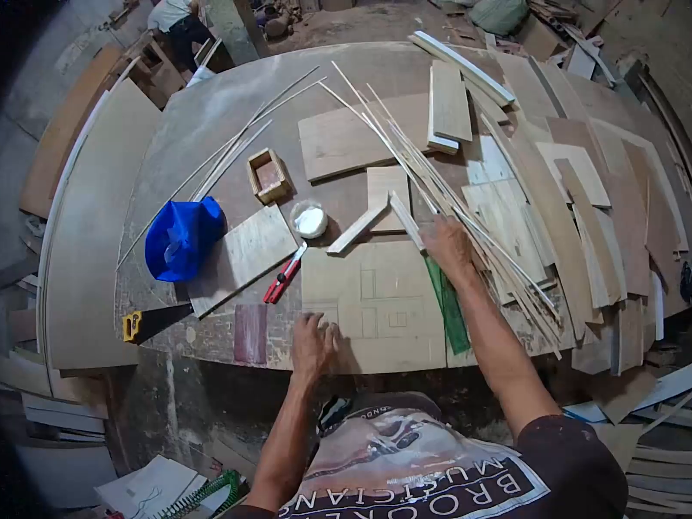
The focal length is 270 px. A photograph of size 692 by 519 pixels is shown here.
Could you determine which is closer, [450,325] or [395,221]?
[450,325]

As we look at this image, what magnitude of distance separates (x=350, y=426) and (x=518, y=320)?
0.483m

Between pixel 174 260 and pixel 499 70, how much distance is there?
1.289 m

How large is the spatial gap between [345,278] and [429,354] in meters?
0.267

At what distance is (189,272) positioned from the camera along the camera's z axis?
1.996 ft

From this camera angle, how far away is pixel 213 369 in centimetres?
135.2

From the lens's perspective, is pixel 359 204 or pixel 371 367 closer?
pixel 371 367

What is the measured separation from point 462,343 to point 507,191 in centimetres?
42.5

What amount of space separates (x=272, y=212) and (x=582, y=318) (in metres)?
0.906

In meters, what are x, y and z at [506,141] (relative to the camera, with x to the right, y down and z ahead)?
(0.468, -0.362, 0.633)

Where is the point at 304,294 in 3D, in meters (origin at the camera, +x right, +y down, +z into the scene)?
(-0.101, 0.085, 0.642)

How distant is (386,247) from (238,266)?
15.51 inches

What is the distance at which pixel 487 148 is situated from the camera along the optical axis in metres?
0.661

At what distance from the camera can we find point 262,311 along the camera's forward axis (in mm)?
657

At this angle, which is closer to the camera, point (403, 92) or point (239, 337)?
point (239, 337)

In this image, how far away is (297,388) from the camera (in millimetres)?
443

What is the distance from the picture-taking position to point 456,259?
466mm

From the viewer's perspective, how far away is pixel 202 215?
0.644m

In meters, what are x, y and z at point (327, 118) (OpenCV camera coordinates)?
(-0.067, -0.422, 0.721)

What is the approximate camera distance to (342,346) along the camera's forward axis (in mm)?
600

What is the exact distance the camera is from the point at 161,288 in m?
0.715
